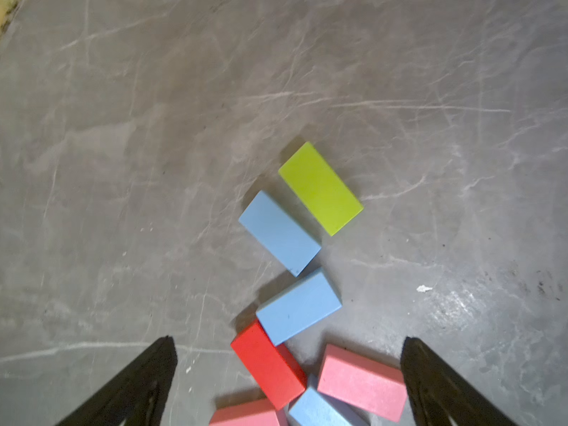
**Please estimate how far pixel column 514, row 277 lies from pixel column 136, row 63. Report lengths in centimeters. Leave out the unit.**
34.2

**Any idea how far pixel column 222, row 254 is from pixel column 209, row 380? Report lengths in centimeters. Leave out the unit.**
10.8

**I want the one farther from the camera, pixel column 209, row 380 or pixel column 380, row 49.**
pixel column 209, row 380

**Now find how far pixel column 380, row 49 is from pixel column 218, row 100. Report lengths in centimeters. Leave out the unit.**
13.1

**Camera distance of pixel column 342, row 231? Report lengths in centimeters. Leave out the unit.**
18.7

